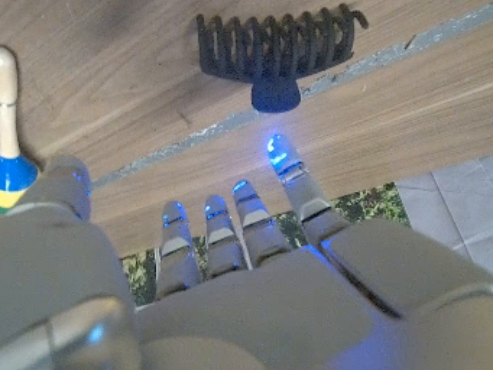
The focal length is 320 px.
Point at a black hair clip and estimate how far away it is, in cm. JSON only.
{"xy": [271, 44], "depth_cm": 21.5}
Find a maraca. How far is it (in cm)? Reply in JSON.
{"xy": [5, 142], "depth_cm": 28.1}
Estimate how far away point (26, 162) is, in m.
0.317
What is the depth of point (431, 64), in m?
0.279
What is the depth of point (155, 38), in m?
0.233
